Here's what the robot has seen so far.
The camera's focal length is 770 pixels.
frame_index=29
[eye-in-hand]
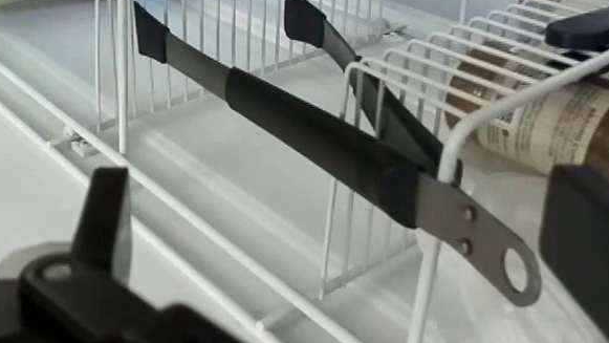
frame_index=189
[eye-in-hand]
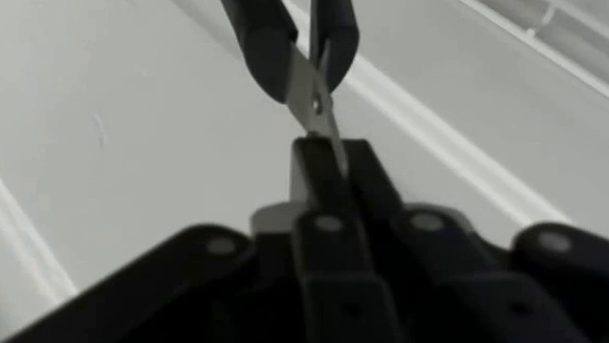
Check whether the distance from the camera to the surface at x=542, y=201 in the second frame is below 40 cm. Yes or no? yes
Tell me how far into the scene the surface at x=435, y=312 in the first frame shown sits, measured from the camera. approx. 33.8 cm
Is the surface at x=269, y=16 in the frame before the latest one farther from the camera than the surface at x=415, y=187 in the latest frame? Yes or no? yes
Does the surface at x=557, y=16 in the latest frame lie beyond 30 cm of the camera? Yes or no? yes
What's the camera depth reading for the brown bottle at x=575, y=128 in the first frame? approx. 30.6 cm
